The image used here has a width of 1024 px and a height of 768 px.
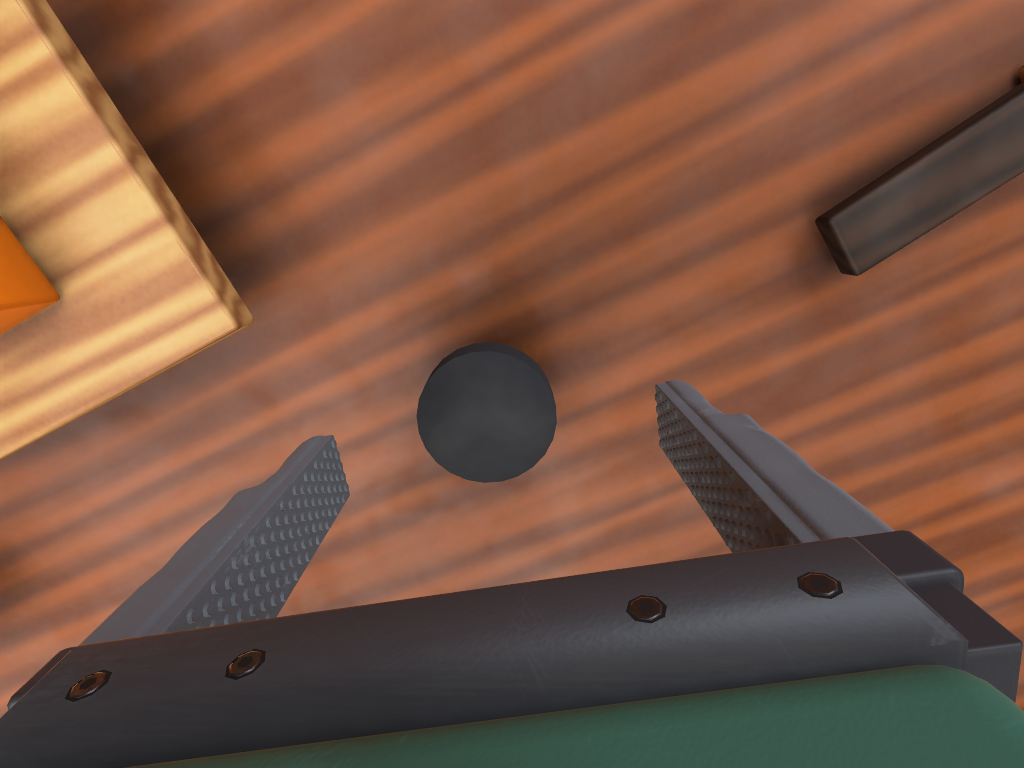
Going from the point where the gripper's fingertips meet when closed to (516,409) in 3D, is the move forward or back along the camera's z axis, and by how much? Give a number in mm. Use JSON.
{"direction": "forward", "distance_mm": 20}

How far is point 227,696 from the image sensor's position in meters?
0.062

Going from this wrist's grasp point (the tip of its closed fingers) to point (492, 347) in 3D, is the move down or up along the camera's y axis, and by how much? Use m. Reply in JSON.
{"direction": "up", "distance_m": 0.034}

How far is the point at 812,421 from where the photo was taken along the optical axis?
25.5 centimetres

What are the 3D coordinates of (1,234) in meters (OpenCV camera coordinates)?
(-0.175, -0.051, 0.182)

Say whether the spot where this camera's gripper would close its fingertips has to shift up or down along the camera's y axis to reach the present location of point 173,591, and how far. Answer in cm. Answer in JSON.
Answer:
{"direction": "down", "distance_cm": 2.1}

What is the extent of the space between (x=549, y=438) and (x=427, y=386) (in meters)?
0.053

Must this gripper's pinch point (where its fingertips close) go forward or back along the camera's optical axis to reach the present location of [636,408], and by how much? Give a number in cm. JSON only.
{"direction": "forward", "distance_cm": 6.9}

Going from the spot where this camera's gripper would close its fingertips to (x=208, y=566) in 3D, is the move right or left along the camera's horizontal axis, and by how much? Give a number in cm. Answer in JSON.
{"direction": "left", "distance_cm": 6.0}

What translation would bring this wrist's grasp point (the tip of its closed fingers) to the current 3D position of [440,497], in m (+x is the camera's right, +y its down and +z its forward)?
(-0.031, 0.037, 0.082)

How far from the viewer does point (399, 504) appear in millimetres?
268

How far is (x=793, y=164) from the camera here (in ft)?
0.729

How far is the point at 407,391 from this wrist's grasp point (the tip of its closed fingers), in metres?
0.082

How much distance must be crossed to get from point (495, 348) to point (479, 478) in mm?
54

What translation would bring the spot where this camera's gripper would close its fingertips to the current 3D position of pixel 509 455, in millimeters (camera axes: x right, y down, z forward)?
(4, 9, 26)

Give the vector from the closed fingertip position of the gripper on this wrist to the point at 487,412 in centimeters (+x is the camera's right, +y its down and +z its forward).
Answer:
(-0.5, -0.9, 2.1)

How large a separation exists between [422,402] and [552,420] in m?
0.052

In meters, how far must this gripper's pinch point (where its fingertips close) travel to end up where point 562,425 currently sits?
0.077

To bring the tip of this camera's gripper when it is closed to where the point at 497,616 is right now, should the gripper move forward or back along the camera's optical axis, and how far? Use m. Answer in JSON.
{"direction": "back", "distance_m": 0.117}

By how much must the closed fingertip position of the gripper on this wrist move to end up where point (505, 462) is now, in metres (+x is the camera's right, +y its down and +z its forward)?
(0.002, 0.011, 0.027)
